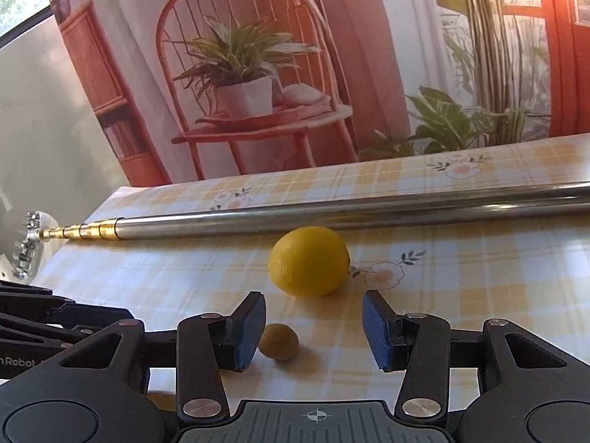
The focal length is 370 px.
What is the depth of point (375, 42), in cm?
61.6
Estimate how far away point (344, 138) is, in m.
0.757
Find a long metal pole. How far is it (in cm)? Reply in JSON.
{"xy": [522, 201], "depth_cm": 27.3}
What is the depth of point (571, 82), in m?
0.510
